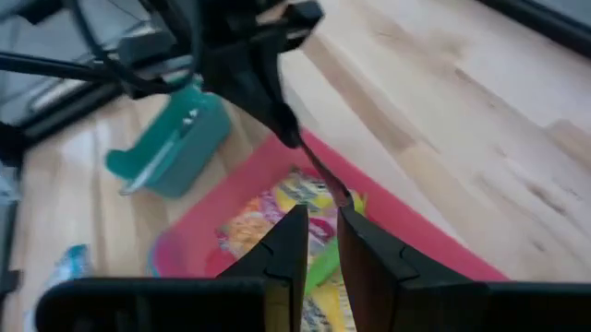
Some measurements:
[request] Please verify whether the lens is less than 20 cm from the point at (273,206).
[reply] No.
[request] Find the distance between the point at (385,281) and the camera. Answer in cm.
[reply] 6.3 cm.
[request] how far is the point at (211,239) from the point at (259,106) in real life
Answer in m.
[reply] 0.157 m.
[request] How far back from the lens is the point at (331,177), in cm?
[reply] 26.7 cm.
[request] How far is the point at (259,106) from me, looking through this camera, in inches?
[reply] 9.5 in.
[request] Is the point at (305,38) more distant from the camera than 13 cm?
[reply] Yes.
